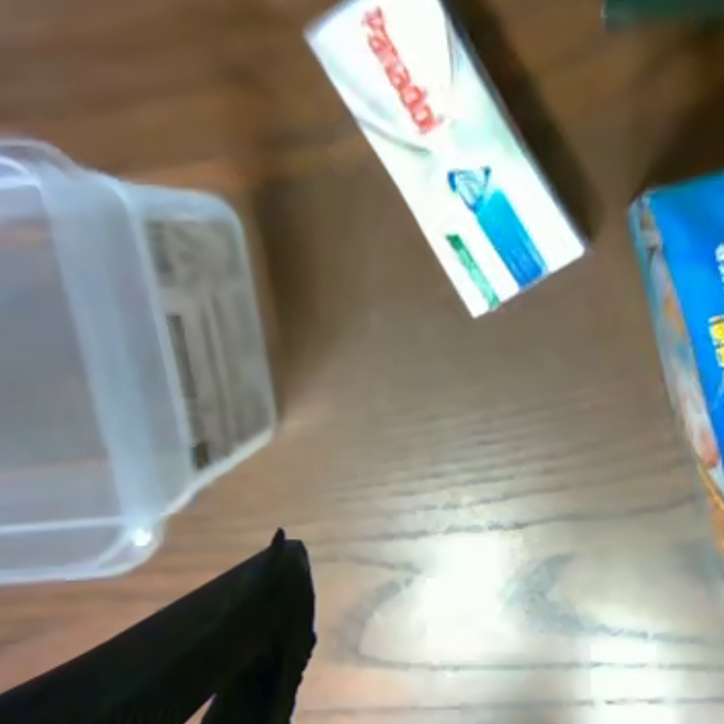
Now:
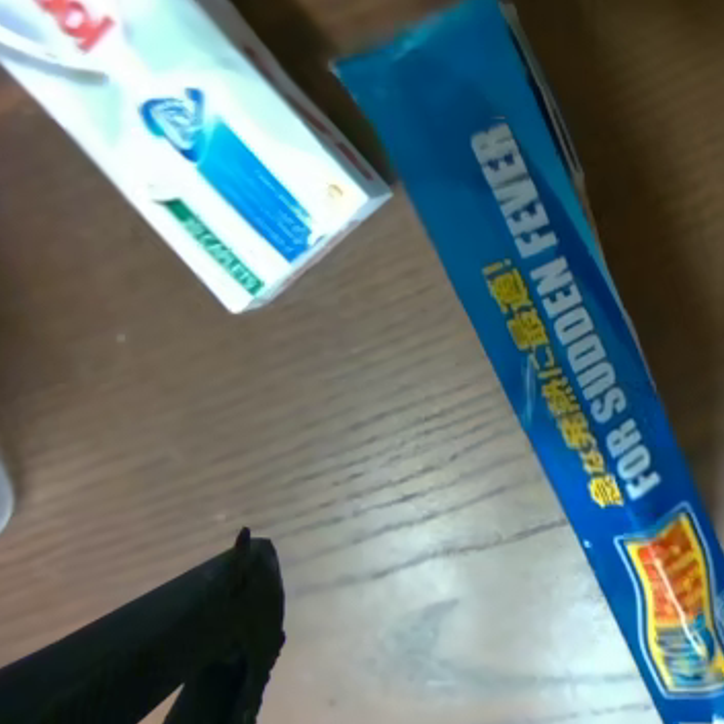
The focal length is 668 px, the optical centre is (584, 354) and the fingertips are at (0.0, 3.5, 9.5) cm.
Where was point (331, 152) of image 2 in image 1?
[566, 220]
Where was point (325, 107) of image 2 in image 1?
[557, 184]
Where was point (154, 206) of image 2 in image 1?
[440, 237]
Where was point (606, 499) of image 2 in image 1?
out of view
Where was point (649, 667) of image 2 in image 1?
out of view
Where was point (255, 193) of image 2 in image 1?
[510, 240]
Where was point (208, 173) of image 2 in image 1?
[482, 221]
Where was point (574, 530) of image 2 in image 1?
[721, 484]
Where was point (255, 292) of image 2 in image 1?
[492, 304]
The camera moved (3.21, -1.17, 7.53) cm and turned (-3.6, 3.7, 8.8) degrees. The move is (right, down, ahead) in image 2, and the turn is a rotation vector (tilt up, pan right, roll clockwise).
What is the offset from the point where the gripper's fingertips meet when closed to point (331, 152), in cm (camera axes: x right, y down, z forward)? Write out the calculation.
Match in image 1: (566, 220)
Lens distortion: small
Without the rotation = (566, 220) rotated by (3.6, -3.7, -8.8) degrees = (498, 183)
Disparity in x = 498 − 331 = 167 px
Pixels from centre = 498 − 584 = -86 px
Depth = (focal length × move right − pixels from centre × move ahead) ÷ disparity = (668 × 3.21 − (-86) × 7.53) ÷ 167 = (2144.28 − (-647.58)) ÷ 167 = 2791.86 ÷ 167 = 16.7 cm
Right of the camera = (x − centre x) × depth ÷ focal length = (331 − 584) × 16.7 ÷ 668 = -6.3 cm
Down from the camera = (y − centre y) × depth ÷ focal length = (152 − 354) × 16.7 ÷ 668 = -5.0 cm
Offset = (right, down, depth) − fingertips = (-6.3, -5.0, 16.7) − (0.0, 3.5, 9.5) = (-6.3, -8.5, 7.2) cm
If I closed now, would that point be between the fingertips? no
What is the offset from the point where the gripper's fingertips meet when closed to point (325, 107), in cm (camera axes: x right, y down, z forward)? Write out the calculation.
Match in image 1: (557, 184)
Lens distortion: small
Without the rotation = (557, 184) rotated by (3.6, -3.7, -8.8) degrees = (483, 147)
Disparity in x = 483 − 325 = 158 px
Pixels from centre = 483 − 584 = -101 px
Depth = (focal length × move right − pixels from centre × move ahead) ÷ disparity = (668 × 3.21 − (-101) × 7.53) ÷ 158 = (2144.28 − (-760.53)) ÷ 158 = 2904.81 ÷ 158 = 18.4 cm
Right of the camera = (x − centre x) × depth ÷ focal length = (325 − 584) × 18.4 ÷ 668 = -7.1 cm
Down from the camera = (y − centre y) × depth ÷ focal length = (107 − 354) × 18.4 ÷ 668 = -6.8 cm
Offset = (right, down, depth) − fingertips = (-7.1, -6.8, 18.4) − (0.0, 3.5, 9.5) = (-7.1, -10.3, 8.9) cm
If I closed now, would that point be between the fingertips? no
